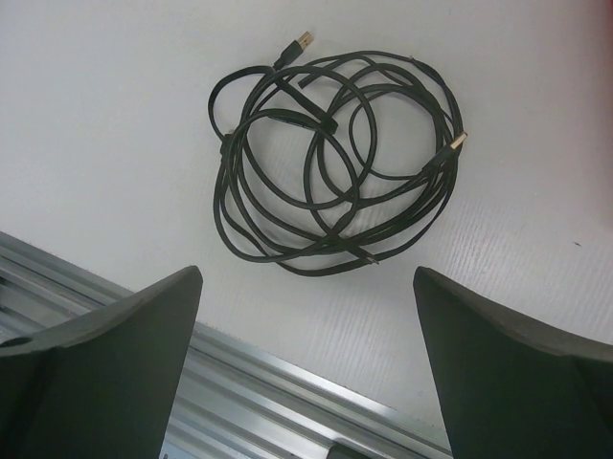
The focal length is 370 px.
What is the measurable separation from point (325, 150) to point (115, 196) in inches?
8.72

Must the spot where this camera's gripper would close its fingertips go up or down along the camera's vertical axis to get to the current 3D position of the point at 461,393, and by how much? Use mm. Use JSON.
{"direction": "down", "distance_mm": 29}

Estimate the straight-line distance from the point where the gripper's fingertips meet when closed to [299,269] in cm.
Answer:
18.7

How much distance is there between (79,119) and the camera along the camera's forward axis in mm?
388

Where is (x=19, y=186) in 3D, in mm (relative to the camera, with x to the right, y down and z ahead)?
(-324, -45, 409)

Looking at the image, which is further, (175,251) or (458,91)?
(175,251)

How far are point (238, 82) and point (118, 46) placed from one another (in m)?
0.141

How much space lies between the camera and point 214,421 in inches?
14.05

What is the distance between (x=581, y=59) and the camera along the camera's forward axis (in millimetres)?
290

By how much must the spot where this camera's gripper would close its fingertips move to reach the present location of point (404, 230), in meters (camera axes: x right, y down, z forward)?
(0.080, -0.015, 0.165)

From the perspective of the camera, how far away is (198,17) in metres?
0.357

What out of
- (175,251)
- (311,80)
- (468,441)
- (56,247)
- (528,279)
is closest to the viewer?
(468,441)

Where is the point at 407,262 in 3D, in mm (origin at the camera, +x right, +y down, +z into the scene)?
(81, 29, 314)

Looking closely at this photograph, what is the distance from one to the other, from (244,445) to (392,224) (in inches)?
9.89

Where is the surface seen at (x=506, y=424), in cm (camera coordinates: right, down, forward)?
(4.2, 4.3, 8.0)

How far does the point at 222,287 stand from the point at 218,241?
0.044 metres

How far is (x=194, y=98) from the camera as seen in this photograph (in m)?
0.357

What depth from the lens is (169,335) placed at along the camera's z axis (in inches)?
4.60

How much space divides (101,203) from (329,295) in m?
0.255

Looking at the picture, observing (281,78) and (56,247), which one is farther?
(56,247)

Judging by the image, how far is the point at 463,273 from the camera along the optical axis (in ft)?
1.000

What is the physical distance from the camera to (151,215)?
369 mm

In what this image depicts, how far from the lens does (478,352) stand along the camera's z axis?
93mm

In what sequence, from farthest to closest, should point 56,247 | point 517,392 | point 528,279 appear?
point 56,247, point 528,279, point 517,392

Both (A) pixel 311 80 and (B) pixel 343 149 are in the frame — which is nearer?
(B) pixel 343 149

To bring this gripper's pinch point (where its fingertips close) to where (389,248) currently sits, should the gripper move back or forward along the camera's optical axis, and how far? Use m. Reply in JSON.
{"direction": "forward", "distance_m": 0.168}

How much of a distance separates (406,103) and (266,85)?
11.8 cm
